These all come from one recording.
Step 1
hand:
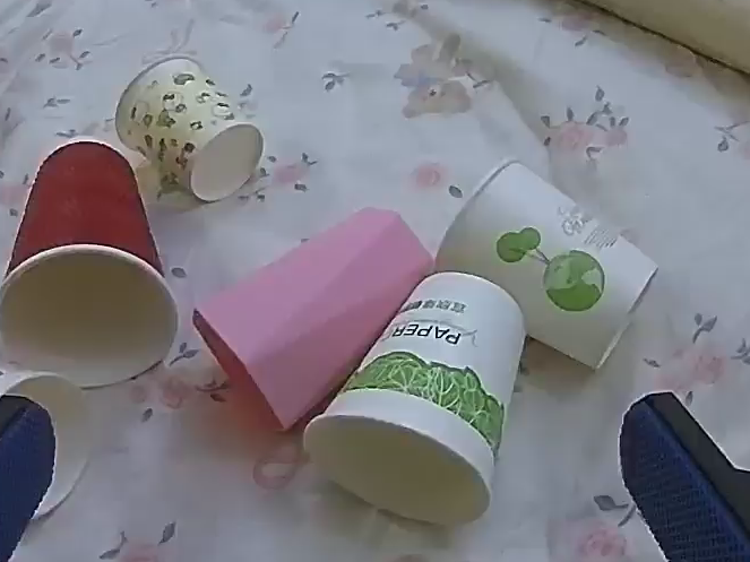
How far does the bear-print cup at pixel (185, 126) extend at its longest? I'd say 9.1 cm.
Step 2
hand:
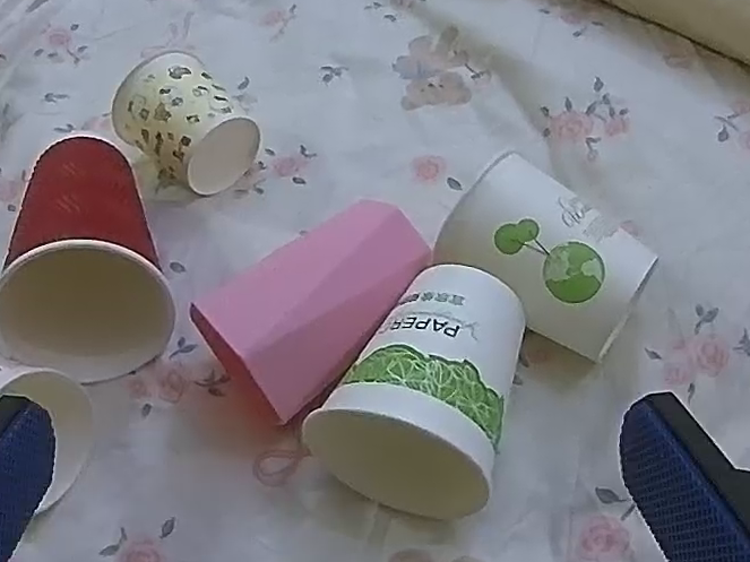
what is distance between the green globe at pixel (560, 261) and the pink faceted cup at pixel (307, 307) Roughly 10.2 cm in a straight line.
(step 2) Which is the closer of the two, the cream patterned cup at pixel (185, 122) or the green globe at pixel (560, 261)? The green globe, I think.
